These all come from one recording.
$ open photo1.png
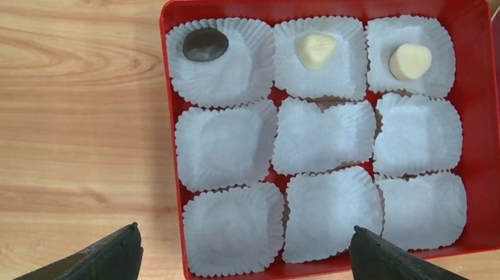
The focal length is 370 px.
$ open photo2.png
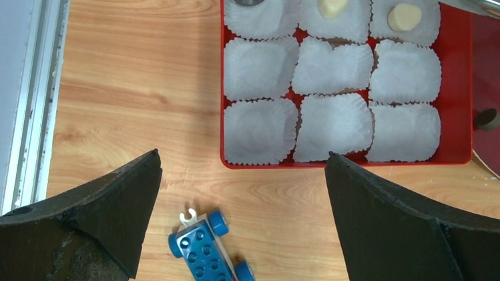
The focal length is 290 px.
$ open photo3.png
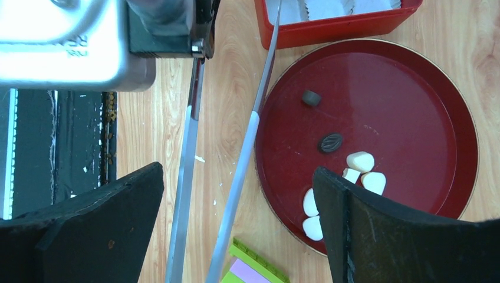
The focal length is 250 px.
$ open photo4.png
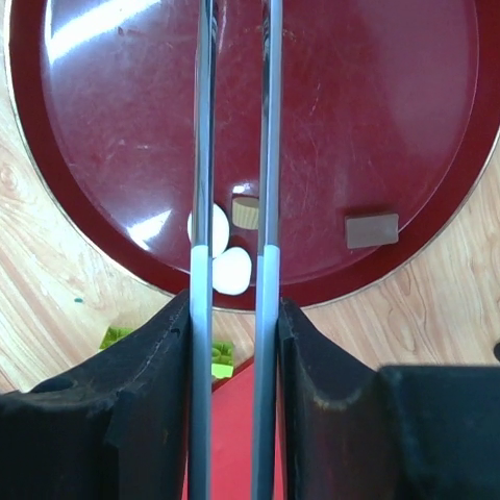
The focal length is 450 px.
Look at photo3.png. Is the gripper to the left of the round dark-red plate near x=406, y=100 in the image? Yes.
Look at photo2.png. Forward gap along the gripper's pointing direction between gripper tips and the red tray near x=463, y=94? 12.9 cm.
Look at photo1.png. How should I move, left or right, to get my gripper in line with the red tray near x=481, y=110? Right.
